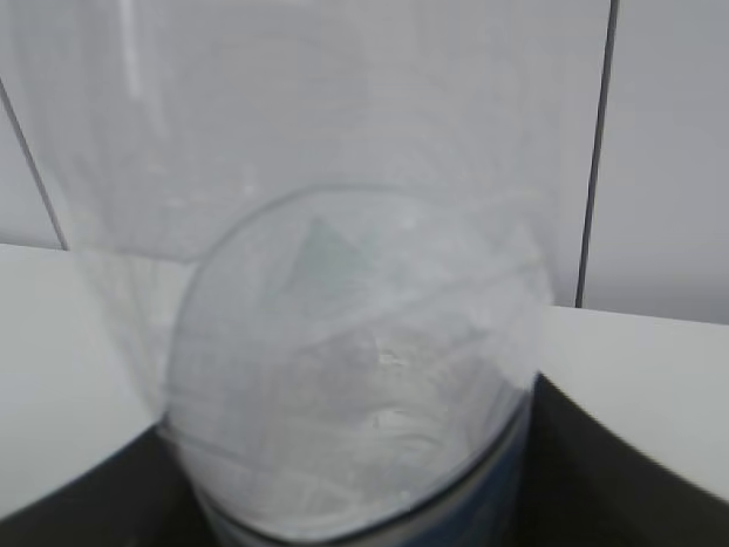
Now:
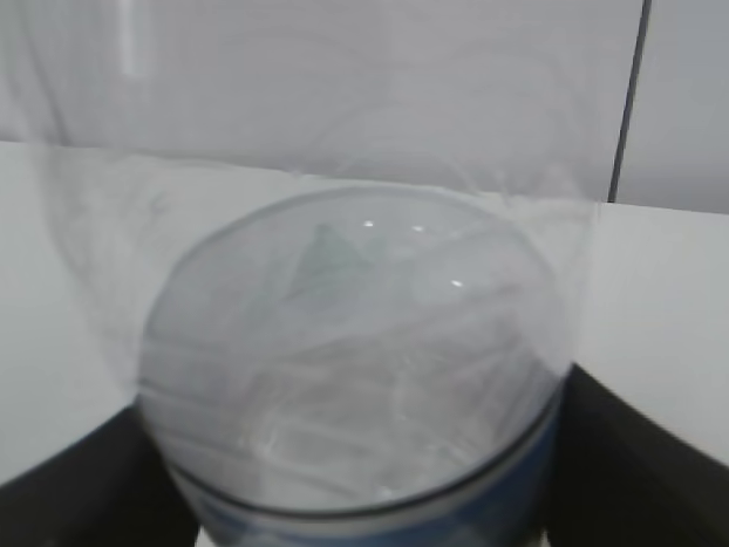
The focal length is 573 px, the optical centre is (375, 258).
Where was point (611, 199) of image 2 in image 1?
[578, 303]
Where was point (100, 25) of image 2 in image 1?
[113, 150]
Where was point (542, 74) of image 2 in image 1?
[509, 199]
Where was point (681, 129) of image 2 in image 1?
[634, 246]
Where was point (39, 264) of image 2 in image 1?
[52, 374]
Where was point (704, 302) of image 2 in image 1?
[661, 411]
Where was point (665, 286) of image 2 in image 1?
[625, 394]
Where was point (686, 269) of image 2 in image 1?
[644, 378]
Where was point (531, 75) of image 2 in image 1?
[500, 200]
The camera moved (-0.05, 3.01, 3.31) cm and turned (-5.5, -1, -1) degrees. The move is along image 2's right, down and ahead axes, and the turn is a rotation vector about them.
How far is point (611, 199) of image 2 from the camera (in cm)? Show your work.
In image 1: (578, 303)
Lens distortion: small
Corrected for the turn = (578, 303) rotated by (5.5, 1, 1) degrees = (588, 252)
Parallax in y = 252 - 199 = 53 px
Pixels from centre = 252 - 258 = -6 px
Depth = (focal length * move down - pixels from centre * move ahead) / parallax = (573 * 3.01 - (-6) * 3.31) / 53 = (1724.73 - (-19.86)) / 53 = 1744.59 / 53 = 32.9 cm
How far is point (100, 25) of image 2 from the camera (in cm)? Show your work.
In image 1: (113, 150)
Lens distortion: small
Corrected for the turn = (113, 150) rotated by (5.5, 1, 1) degrees = (121, 88)
Parallax in y = 88 - 25 = 63 px
Pixels from centre = 88 - 258 = -170 px
Depth = (focal length * move down - pixels from centre * move ahead) / parallax = (573 * 3.01 - (-170) * 3.31) / 63 = (1724.73 - (-562.7)) / 63 = 2287.43 / 63 = 36.3 cm
